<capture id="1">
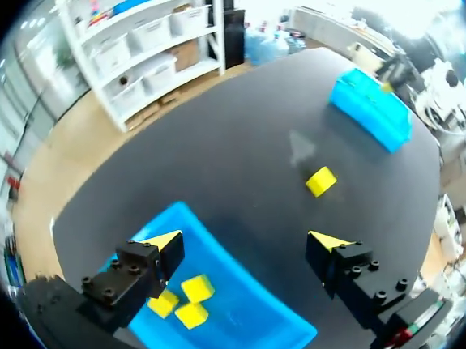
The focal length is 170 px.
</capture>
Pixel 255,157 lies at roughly 28.6 cm from the camera.
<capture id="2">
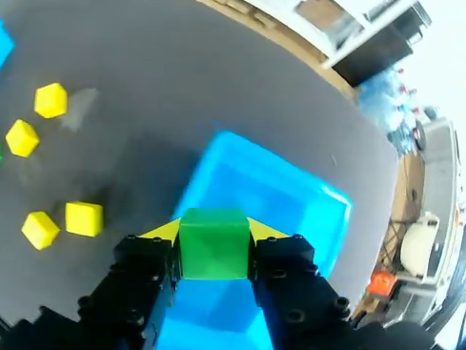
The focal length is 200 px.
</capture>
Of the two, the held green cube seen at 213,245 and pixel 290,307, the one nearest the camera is pixel 290,307.
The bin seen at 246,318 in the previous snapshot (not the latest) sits 17.9 cm from the camera.
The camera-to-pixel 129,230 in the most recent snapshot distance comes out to 19.2 cm.
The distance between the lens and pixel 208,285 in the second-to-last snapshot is 19.2 cm.
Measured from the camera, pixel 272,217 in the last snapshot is 23.3 cm away.
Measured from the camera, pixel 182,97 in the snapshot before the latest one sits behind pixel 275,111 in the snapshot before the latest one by 109.0 cm.
